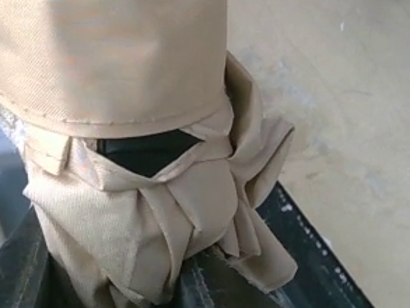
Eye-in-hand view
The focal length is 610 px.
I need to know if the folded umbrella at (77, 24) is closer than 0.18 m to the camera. yep
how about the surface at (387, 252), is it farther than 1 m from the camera nope
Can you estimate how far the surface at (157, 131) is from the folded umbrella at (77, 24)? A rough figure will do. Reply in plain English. Taking depth into account, the folded umbrella at (77, 24) and the surface at (157, 131) are 0.02 m apart.
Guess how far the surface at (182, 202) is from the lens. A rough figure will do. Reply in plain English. From the lens, the surface at (182, 202) is about 0.10 m away.
